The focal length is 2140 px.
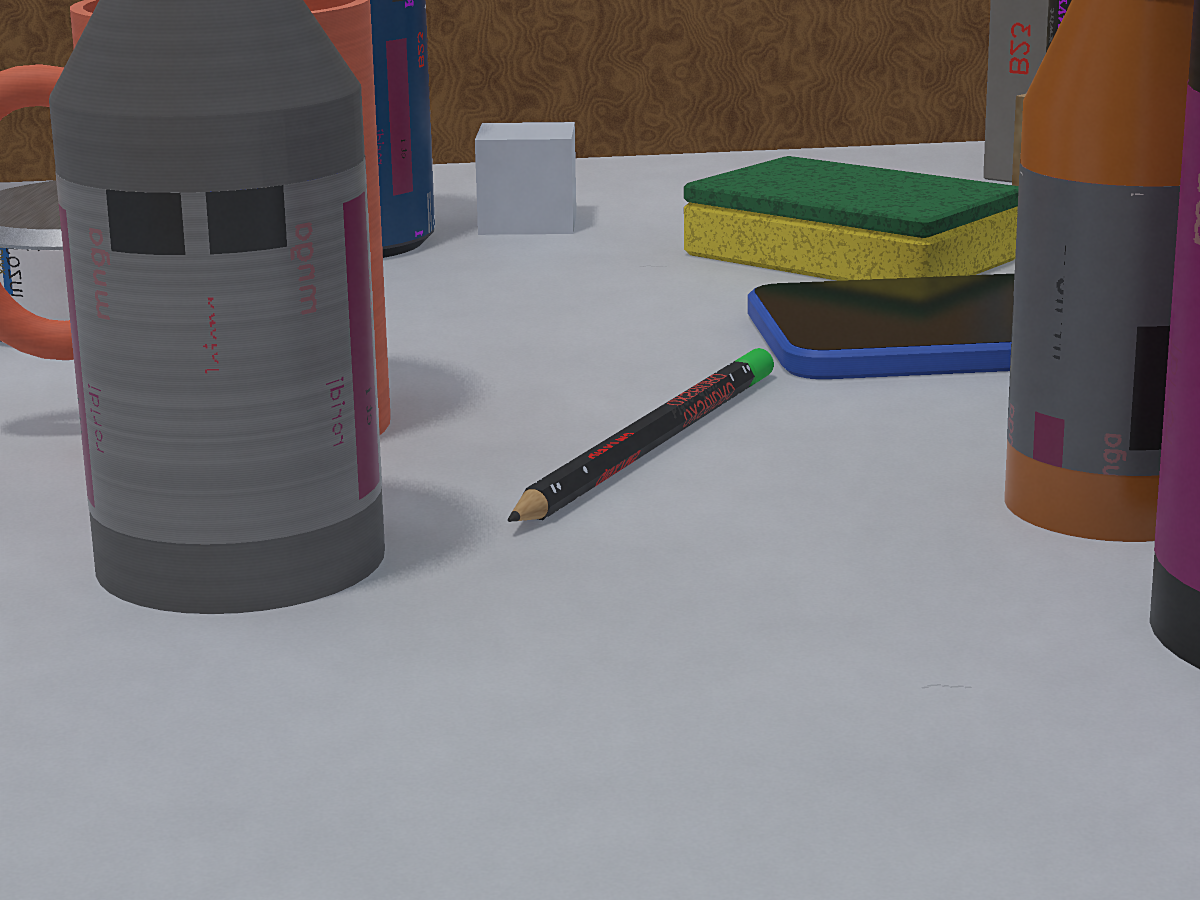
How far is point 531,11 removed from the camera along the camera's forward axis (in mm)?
1128

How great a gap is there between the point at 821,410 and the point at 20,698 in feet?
0.765

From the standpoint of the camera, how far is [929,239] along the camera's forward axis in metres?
0.653

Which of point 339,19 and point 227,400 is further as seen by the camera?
point 339,19

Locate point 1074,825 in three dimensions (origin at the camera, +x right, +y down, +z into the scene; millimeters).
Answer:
(76, 60, 341)

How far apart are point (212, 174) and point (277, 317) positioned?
0.100ft

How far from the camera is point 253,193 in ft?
1.324

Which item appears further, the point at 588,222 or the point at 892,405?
the point at 588,222

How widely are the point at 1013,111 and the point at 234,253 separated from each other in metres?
0.470

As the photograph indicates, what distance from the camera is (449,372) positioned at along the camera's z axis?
1.926 ft

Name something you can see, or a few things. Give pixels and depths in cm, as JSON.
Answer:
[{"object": "sponge", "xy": [850, 220], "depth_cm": 66.5}]

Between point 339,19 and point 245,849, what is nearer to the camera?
point 245,849

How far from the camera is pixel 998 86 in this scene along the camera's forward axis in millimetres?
809

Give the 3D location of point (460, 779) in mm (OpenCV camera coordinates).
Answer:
(-23, 55, 359)

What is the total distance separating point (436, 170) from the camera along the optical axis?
0.858m

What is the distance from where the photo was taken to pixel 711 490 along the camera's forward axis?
0.493 metres

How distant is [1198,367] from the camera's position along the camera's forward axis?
383mm

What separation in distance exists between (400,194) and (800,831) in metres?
0.409
